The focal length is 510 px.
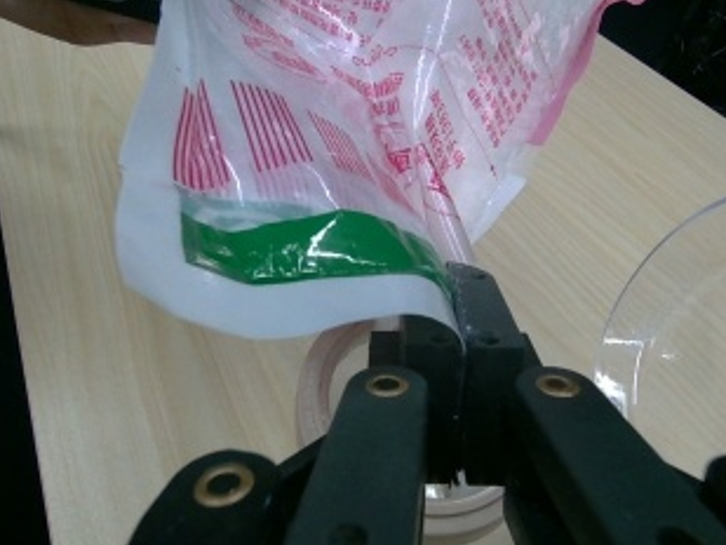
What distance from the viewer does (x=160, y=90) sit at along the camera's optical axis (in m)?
0.112

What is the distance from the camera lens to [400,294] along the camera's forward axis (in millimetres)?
97

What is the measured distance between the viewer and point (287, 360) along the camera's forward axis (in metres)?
0.263

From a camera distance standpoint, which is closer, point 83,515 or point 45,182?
point 83,515

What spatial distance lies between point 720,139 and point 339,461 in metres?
0.532

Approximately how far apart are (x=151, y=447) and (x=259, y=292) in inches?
6.70

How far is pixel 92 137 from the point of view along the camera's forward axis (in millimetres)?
365

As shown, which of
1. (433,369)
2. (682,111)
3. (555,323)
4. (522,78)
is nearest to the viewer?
(433,369)

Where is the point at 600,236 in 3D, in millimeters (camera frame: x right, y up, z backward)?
(166, 25, -346)

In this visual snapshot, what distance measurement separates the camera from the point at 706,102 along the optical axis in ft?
5.522

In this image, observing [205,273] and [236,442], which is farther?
[236,442]

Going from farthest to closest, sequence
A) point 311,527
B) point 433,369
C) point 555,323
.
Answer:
1. point 555,323
2. point 433,369
3. point 311,527

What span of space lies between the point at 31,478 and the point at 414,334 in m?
0.314

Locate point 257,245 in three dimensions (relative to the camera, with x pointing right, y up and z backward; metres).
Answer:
(-0.020, 0.005, -0.098)

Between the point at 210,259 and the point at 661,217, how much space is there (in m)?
0.370

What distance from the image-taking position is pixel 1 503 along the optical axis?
11.74 inches

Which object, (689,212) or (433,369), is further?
(689,212)

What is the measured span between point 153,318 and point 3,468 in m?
0.136

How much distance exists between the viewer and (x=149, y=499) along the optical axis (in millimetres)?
217

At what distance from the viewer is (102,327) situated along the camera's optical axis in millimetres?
268

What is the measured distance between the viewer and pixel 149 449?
22.9cm

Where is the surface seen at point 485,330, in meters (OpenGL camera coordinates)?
(0.021, -0.010, -0.087)

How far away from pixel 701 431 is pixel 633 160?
241 millimetres
